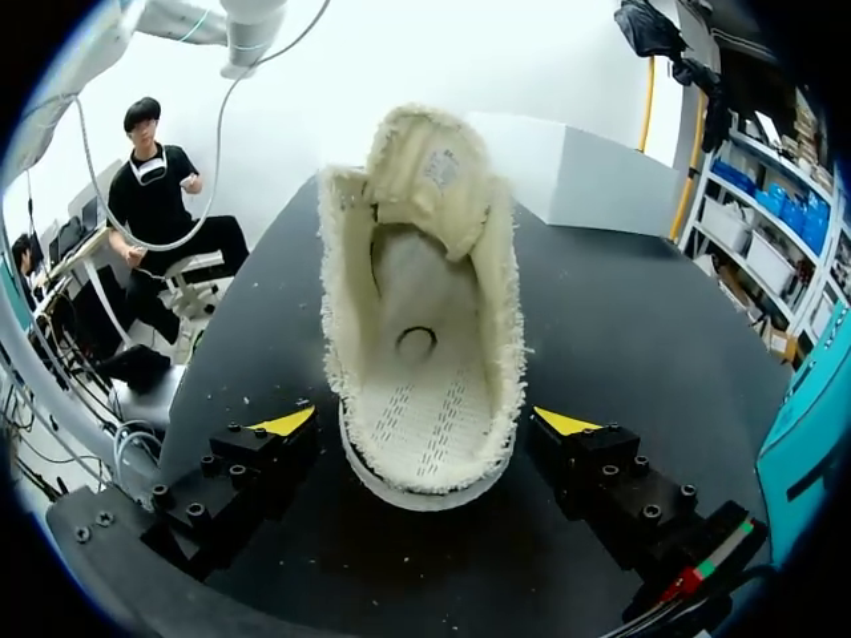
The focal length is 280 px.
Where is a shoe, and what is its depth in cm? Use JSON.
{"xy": [420, 305], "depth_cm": 18.3}
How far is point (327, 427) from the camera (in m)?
0.129
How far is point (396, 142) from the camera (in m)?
0.137
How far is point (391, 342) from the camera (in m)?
0.160
